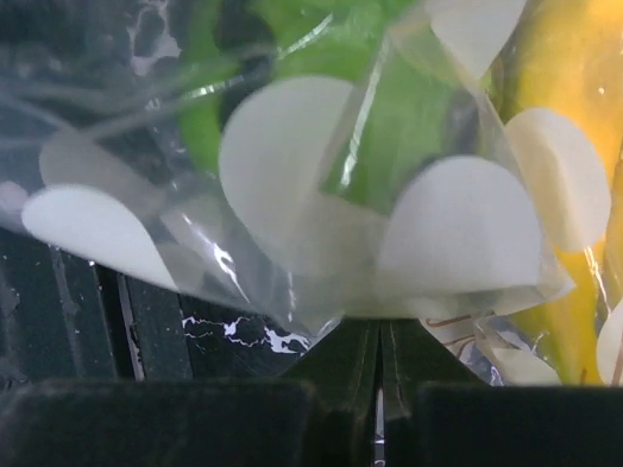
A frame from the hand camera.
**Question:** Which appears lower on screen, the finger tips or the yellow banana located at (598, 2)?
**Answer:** the finger tips

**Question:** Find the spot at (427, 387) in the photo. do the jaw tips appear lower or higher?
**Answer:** higher

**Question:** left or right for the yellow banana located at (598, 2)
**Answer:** right

